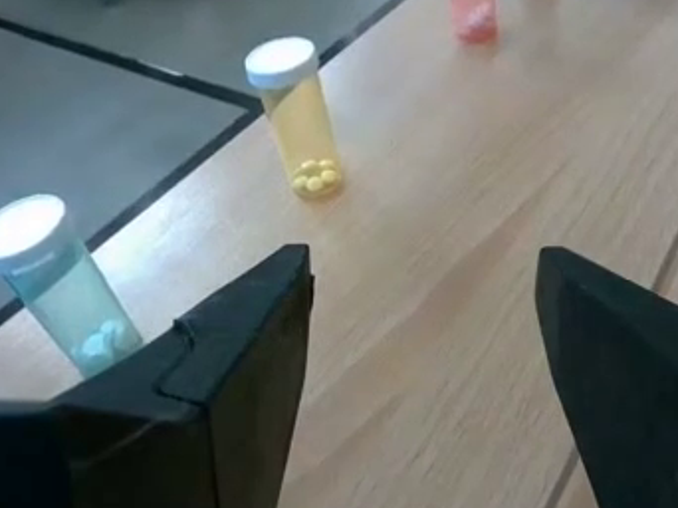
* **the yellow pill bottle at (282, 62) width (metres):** 0.02
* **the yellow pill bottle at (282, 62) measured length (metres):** 0.07
